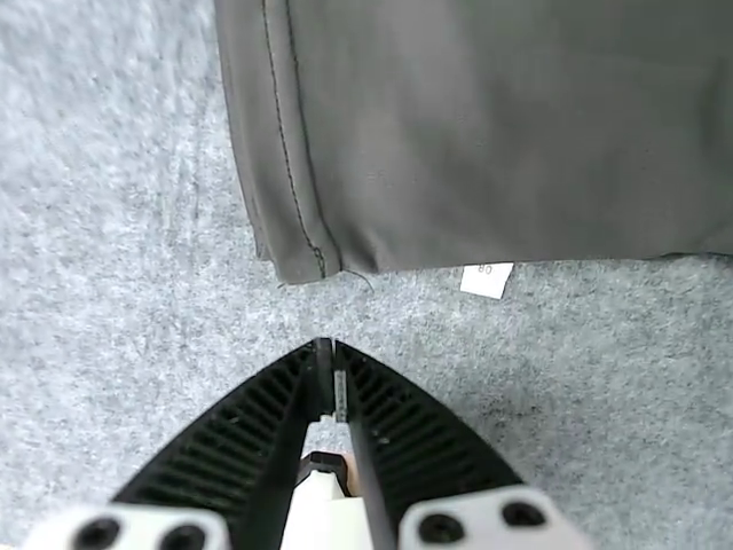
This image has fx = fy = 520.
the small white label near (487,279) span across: 16 millimetres
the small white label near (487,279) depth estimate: 185 millimetres
